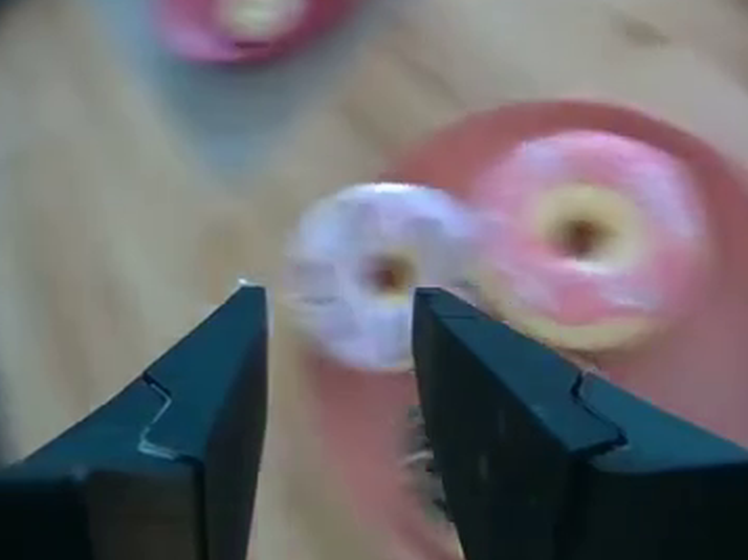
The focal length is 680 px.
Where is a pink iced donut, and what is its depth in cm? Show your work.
Position in the image: (587, 200)
Opposite edges: (579, 133), (609, 349)
Span in the image = √((609 - 579)² + (349 - 133)²) = 218 px
Actual span ≈ 8.1 cm
Depth = focal length × actual span / span in the image = 680 × 8.1 / 218 = 25.3 cm
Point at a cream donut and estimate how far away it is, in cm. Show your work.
Position in the image: (386, 235)
Opposite edges: (381, 185), (381, 370)
Span in the image = 370 - 185 = 185 px
Actual span ≈ 7.7 cm
Depth = focal length × actual span / span in the image = 680 × 7.7 / 185 = 28.3 cm
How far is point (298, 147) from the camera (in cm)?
39.1
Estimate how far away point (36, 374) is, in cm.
46.0
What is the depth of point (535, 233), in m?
0.26
